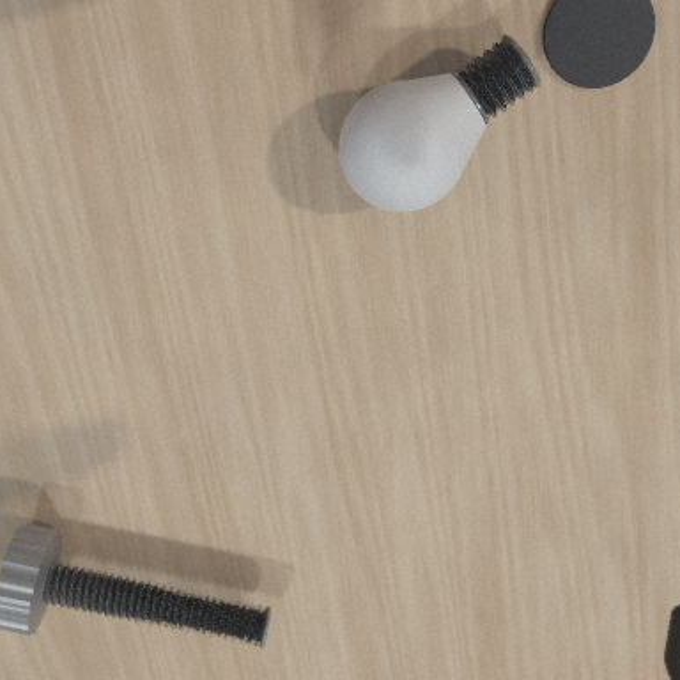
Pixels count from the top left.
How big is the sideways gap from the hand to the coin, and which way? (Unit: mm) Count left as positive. -63
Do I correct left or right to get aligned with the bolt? left
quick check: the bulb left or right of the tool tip right
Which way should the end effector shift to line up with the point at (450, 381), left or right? right
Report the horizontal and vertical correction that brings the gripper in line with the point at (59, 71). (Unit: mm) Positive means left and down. 61, -68
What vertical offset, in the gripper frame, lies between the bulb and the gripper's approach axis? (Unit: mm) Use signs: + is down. -57
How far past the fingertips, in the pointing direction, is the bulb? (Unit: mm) 88
